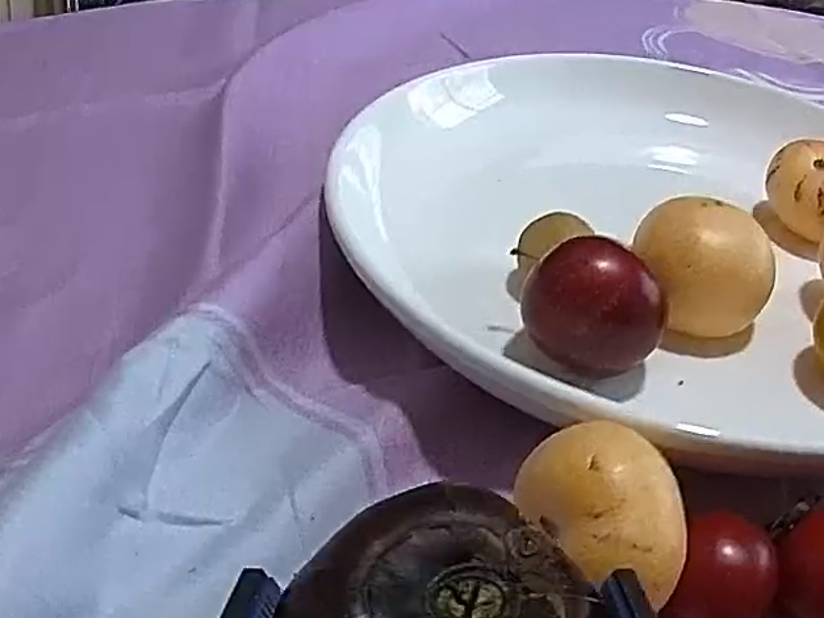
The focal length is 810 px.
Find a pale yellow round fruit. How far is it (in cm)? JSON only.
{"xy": [705, 267], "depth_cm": 22.5}
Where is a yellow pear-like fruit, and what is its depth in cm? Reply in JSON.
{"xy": [603, 510], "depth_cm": 15.5}
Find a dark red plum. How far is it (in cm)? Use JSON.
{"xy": [593, 307], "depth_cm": 20.4}
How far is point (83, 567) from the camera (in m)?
0.160
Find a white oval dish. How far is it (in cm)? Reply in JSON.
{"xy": [479, 172], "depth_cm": 31.1}
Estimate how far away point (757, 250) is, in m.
0.229
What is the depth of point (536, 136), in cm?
33.4
